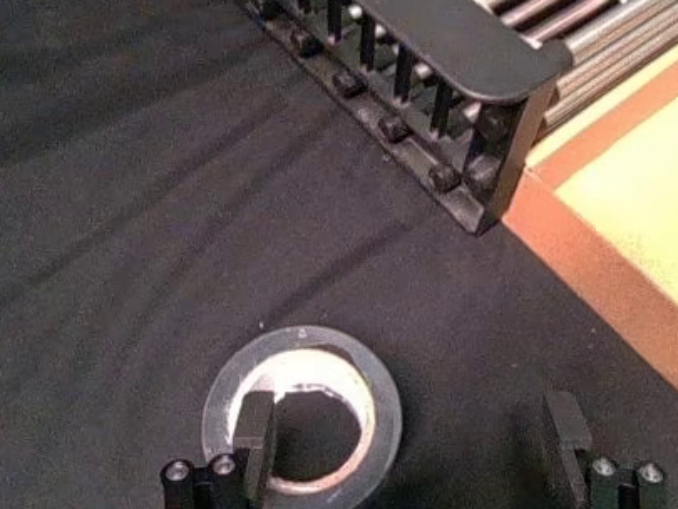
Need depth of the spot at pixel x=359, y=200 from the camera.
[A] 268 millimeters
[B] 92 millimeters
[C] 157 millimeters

A

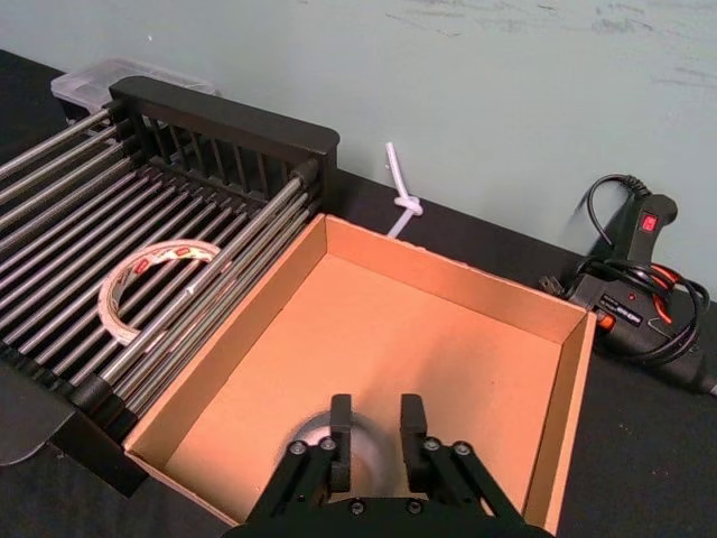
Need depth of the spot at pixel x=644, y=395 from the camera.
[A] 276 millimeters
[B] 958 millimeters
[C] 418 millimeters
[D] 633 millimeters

A

